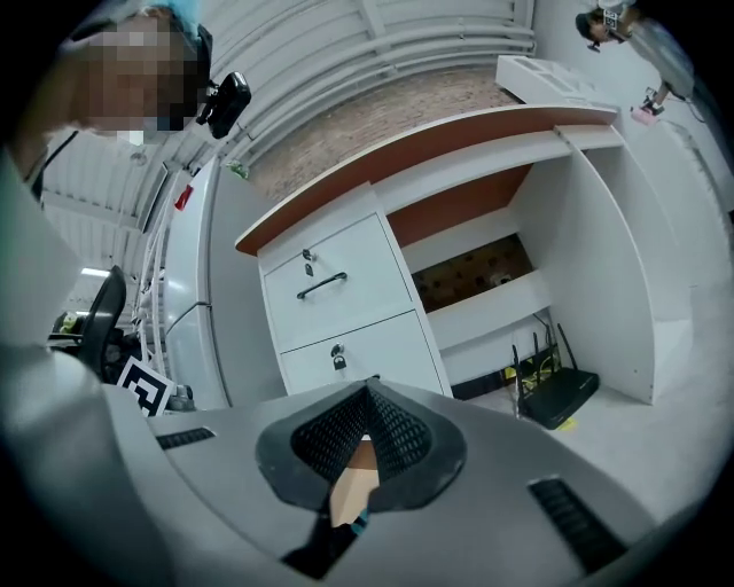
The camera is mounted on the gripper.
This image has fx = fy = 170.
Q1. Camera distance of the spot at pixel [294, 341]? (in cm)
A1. 33 cm

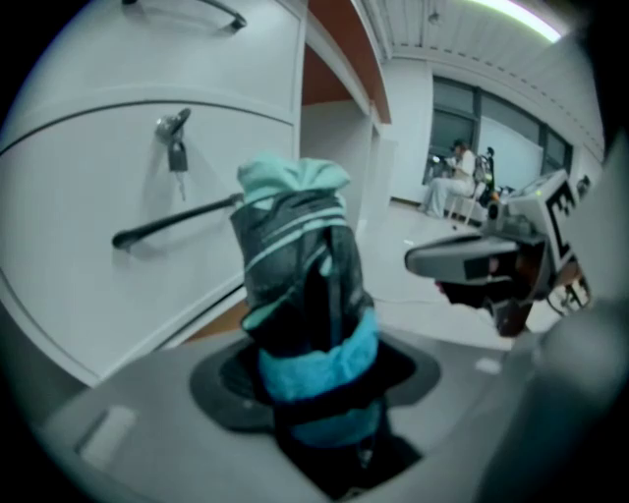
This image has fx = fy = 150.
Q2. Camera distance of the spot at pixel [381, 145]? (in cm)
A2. 112 cm

